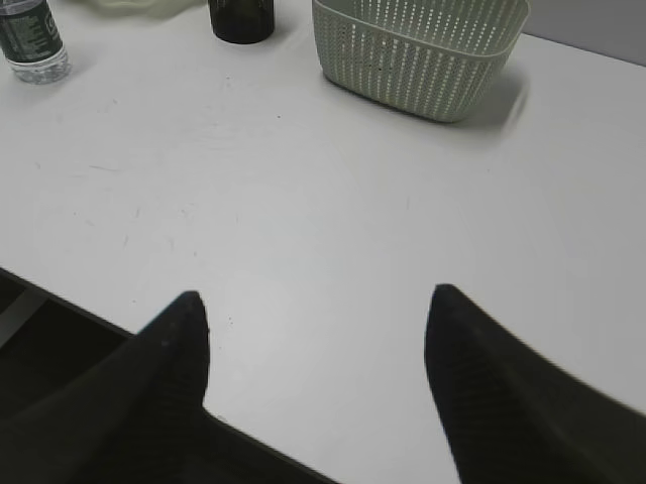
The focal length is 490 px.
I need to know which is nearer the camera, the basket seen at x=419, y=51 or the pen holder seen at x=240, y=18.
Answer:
the basket
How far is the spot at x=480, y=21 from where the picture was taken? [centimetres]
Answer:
55.7 cm
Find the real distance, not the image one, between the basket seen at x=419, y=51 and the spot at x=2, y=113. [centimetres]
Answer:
41.7 cm
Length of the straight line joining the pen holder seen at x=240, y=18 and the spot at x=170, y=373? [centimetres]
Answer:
55.8 cm
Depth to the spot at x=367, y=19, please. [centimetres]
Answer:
61.2 cm
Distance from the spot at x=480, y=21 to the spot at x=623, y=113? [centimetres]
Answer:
18.6 cm
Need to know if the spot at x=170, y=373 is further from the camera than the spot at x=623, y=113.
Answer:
no
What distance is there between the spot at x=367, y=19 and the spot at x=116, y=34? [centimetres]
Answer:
30.4 cm
